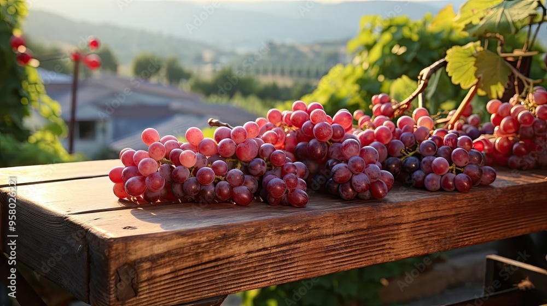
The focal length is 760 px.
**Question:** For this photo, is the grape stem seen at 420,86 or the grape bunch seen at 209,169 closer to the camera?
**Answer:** the grape bunch

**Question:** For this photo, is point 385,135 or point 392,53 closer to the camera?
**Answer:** point 385,135

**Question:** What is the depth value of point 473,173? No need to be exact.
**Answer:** approximately 898 millimetres

